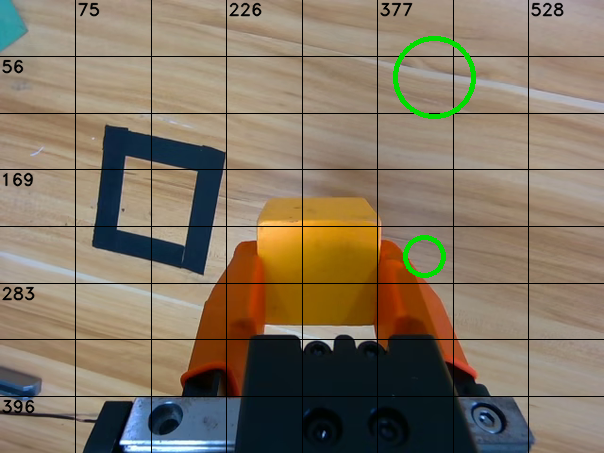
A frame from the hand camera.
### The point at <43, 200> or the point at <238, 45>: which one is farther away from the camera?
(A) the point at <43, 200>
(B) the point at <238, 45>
(A)

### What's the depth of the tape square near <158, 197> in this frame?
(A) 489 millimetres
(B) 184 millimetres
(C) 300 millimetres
(C)

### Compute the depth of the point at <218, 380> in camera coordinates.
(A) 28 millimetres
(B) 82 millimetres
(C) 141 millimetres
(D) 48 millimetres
(B)

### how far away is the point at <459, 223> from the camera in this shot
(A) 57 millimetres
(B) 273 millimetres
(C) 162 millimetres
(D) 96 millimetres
(B)

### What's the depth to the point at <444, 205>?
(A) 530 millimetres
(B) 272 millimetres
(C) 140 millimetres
(B)

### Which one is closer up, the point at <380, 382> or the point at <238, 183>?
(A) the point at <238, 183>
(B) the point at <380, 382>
(B)

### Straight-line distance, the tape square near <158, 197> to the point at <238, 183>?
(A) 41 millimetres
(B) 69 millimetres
(B)

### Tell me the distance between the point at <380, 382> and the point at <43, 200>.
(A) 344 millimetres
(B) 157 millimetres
(A)

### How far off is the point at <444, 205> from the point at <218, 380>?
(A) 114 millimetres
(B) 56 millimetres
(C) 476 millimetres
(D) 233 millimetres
(D)

